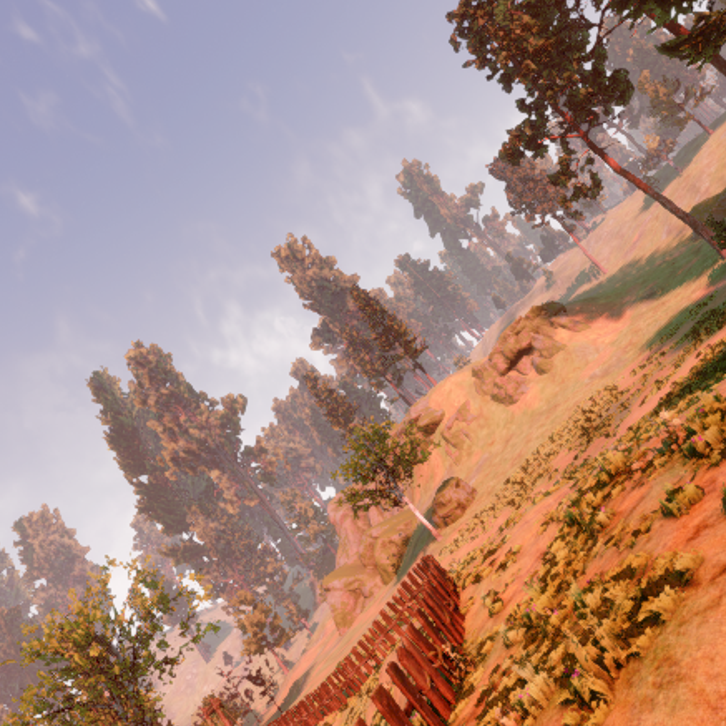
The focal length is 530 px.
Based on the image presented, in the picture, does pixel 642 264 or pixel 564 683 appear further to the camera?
pixel 642 264

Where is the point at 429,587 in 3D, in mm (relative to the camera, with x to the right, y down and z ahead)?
(1624, 5064, 12332)

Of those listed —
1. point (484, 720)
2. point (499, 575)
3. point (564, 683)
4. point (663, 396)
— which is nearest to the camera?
point (564, 683)

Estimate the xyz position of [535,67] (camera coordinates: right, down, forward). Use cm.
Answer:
(1313, -2223, 3724)

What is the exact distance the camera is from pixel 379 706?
8109 mm

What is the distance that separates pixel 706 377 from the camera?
1782 cm

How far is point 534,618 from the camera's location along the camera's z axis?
802cm

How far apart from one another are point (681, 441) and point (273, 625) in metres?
70.0

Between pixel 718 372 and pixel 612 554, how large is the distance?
42.9 ft

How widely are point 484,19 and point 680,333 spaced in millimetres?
31373

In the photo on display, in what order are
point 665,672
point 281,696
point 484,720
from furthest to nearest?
1. point 281,696
2. point 484,720
3. point 665,672

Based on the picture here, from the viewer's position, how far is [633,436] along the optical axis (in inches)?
685

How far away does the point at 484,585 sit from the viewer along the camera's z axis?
12.8m

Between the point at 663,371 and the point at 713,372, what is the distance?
9.45 metres

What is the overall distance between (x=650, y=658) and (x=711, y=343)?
882 inches

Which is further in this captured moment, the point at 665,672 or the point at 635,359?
the point at 635,359

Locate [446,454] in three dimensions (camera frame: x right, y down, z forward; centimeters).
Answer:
(891, 918, 5421)

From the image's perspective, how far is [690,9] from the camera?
30.3m

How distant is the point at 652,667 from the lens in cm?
452

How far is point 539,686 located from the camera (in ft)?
19.4

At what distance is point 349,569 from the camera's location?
57.3 meters

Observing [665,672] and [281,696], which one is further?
[281,696]

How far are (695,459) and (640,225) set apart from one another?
7608cm
